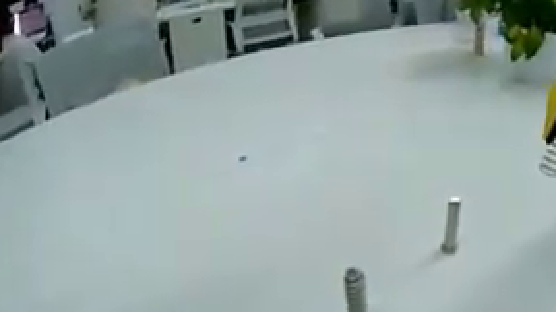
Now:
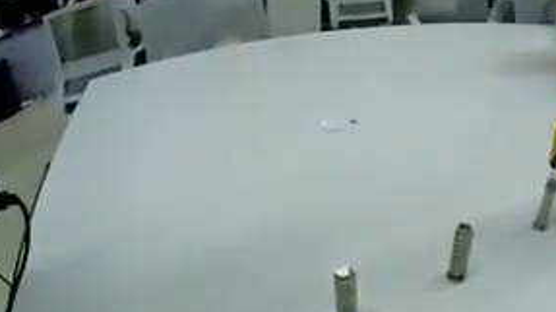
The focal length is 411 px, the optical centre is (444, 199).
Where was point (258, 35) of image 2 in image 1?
[161, 72]
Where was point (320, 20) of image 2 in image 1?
[225, 46]
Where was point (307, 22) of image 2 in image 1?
[212, 50]
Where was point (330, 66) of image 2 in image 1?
[223, 99]
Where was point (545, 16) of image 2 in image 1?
[443, 15]
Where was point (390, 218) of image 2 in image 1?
[283, 264]
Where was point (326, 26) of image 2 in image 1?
[232, 52]
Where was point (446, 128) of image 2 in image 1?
[342, 151]
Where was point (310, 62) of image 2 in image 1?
[204, 97]
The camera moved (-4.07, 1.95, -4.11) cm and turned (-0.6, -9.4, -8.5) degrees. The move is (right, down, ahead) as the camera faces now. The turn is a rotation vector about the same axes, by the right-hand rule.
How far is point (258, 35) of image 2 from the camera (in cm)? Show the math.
Same point in image 1: (161, 72)
Lens distortion: too large to triangulate
Depth by eye ≈ 118.9 cm
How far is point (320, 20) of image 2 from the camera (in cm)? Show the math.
Same point in image 1: (225, 46)
Lens distortion: too large to triangulate
Depth by eye ≈ 274.2 cm
